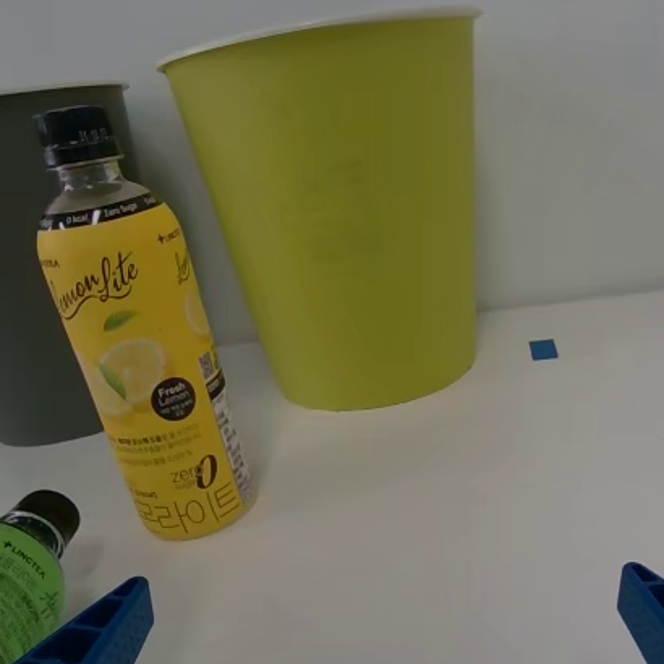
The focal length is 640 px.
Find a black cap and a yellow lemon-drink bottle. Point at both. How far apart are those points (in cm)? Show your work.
Black cap: at (73, 135), depth ≈ 26.5 cm
Yellow lemon-drink bottle: at (120, 276), depth ≈ 27.2 cm
Offset in the image plane ≈ 6.1 cm
Depth offset = 27.2 − 26.5 = 0.7 cm
Distance = √(offset in the image plane² + depth offset²) = √(6.1² + 0.7²) = 6.1 cm
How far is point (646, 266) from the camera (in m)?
0.560
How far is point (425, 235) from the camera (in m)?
0.392
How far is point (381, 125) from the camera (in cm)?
35.0
